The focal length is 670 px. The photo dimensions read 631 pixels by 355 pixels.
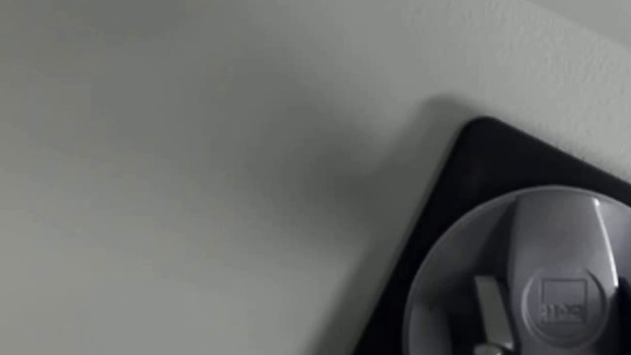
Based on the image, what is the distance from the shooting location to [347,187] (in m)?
0.21

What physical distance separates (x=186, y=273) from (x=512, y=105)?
11.2 centimetres

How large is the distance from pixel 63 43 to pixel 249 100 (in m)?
0.05

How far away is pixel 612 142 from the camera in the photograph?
0.652ft

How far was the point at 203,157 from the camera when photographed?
21.0 cm

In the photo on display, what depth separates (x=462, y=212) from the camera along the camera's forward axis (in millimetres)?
197

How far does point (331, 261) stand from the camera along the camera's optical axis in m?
0.21

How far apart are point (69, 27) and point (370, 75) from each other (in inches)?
3.36

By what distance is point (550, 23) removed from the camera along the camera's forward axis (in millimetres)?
201

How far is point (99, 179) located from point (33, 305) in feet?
0.15

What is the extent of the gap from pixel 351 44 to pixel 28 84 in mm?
93

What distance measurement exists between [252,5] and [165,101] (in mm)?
38

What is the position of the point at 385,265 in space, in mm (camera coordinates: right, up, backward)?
(22, -27, -208)

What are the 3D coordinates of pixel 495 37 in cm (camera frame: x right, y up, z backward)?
(5.4, 4.2, -20.1)

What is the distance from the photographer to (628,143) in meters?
0.20

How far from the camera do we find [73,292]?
0.22 m

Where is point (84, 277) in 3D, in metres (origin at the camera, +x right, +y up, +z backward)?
(-0.069, -0.031, -0.218)

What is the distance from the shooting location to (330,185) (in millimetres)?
207
